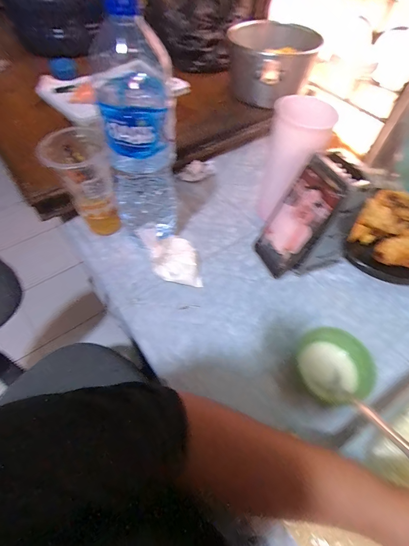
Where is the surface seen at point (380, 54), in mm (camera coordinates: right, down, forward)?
(349, -431, 563)

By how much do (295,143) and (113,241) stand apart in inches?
13.21

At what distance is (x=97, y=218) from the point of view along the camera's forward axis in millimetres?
476

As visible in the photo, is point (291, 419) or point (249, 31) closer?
point (291, 419)

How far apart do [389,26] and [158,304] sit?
26.04 inches

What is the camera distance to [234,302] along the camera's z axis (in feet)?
1.45

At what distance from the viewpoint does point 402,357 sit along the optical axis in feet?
1.32

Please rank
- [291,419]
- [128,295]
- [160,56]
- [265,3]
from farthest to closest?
[265,3], [128,295], [291,419], [160,56]

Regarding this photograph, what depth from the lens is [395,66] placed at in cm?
55.7

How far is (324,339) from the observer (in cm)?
37.3

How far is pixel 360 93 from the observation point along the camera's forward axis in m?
0.62

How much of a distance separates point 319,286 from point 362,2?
552mm

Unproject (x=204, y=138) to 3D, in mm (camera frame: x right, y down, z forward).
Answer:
(-1, -281, 594)

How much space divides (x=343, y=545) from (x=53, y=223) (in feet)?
1.93

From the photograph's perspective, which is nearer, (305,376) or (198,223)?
(305,376)

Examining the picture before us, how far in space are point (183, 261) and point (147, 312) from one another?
0.10 m

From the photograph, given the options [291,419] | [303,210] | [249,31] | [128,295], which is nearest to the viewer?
[291,419]

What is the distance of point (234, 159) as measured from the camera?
63.3 cm

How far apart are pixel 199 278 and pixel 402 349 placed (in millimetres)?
313

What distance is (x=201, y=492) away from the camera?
292 mm

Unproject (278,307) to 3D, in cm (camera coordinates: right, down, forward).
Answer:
(11.4, 5.3, 44.2)

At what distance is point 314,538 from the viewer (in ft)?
0.91

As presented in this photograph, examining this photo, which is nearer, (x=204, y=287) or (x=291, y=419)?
(x=291, y=419)
